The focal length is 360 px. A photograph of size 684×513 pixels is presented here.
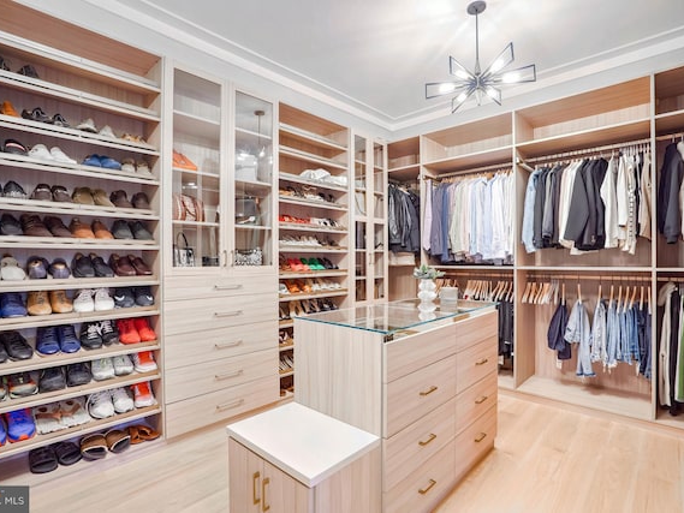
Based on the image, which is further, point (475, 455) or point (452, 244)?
point (452, 244)

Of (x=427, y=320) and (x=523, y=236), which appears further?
(x=523, y=236)

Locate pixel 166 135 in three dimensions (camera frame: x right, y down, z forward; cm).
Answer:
(-111, -76, 223)

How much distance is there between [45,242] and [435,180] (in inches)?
132

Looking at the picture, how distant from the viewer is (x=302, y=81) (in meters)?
3.30

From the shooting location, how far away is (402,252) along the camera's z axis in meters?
4.07

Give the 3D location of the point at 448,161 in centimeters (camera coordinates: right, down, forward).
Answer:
(106, -94, 360)

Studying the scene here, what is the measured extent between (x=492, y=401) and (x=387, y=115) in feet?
10.7

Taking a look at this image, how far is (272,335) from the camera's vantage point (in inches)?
109

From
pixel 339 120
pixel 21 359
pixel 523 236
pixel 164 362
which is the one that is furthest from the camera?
pixel 339 120

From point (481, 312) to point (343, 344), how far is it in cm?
98

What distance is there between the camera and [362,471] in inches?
50.6

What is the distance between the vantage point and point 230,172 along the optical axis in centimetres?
255

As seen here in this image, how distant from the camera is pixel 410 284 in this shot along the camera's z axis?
168 inches

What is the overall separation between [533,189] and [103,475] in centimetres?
358

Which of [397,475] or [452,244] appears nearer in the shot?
[397,475]

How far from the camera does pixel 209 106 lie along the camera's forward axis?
8.14ft

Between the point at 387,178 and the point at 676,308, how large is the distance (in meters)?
2.63

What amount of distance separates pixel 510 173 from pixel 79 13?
11.2ft

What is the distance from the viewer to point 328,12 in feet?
7.64

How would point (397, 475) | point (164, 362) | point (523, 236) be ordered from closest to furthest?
1. point (397, 475)
2. point (164, 362)
3. point (523, 236)

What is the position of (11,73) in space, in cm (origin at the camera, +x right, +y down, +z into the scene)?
(-164, -90, 172)

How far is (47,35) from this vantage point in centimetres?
195
